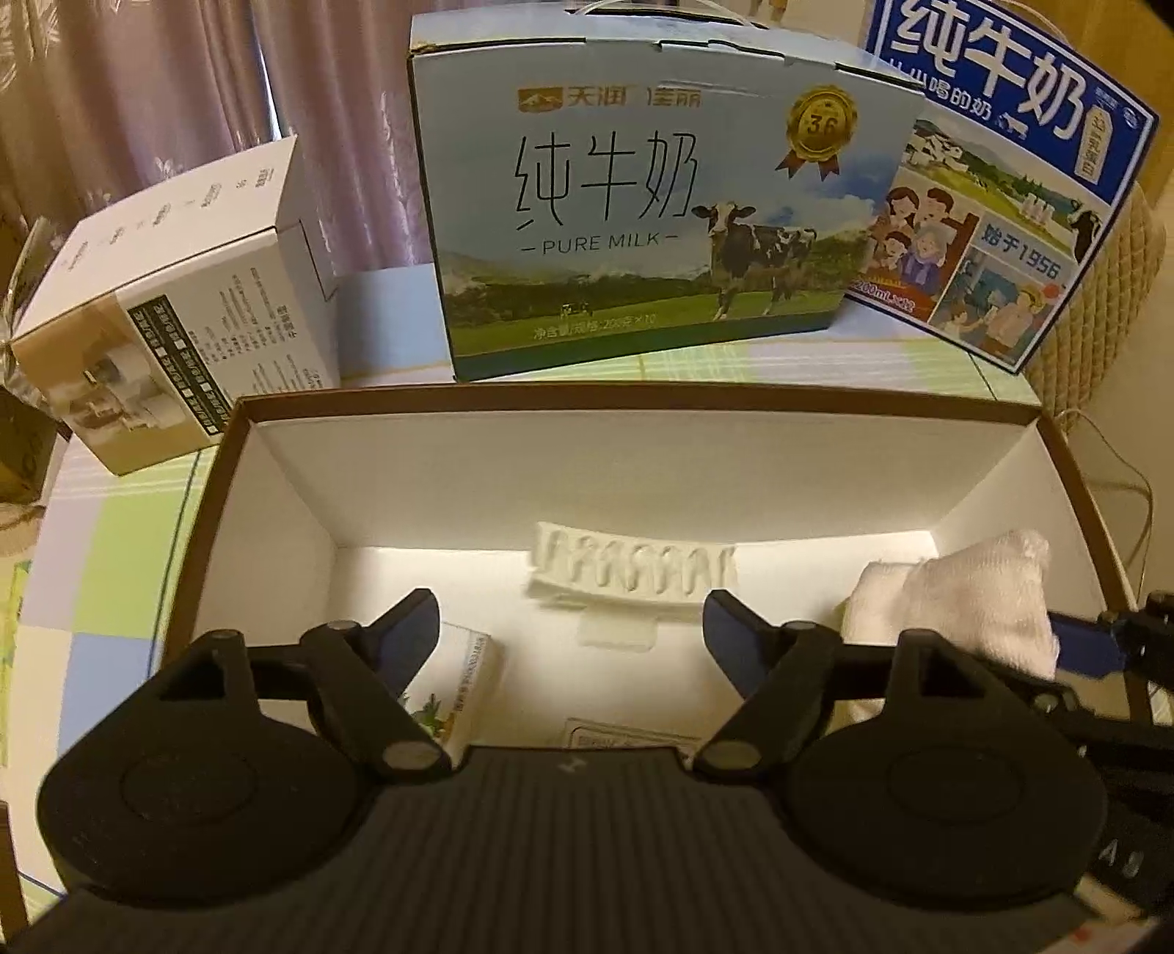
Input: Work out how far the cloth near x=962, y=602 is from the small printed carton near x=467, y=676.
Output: ~18.5 cm
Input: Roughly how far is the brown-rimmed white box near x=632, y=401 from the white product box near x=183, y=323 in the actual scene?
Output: ~22.6 cm
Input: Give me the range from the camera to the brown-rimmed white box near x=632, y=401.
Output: ~18.0 cm
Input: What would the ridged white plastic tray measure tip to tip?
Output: ~8.5 cm
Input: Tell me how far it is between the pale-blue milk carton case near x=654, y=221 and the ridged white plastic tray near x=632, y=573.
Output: ~17.7 cm
